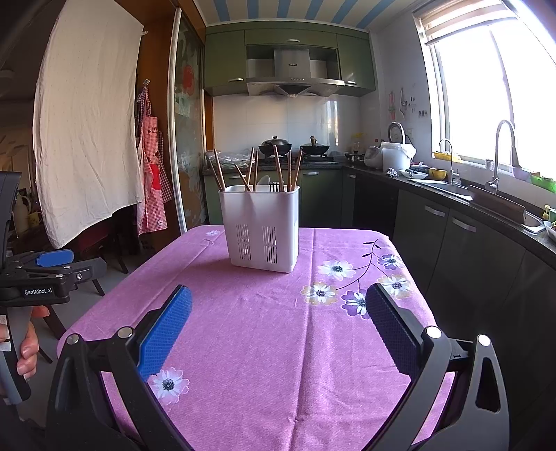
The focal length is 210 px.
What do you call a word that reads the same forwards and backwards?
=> A word that reads the same in both directions is called a palindrome.
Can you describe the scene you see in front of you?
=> I'm looking at a kitchen with a table in the middle, covered by a floral cloth and holding a container of utensils. Behind it are cabinets, a cooker hood and pans on the stove, with a dark counter and a bright window on the right. Fabric hangs on the left, where a hand is also holding a dark device.
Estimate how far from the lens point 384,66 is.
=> 1516 millimeters
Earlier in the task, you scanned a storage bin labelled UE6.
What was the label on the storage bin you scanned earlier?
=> UE6
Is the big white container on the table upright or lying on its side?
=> Upright
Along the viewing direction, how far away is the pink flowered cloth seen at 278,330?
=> 270 millimeters
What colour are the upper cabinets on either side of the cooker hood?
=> Green
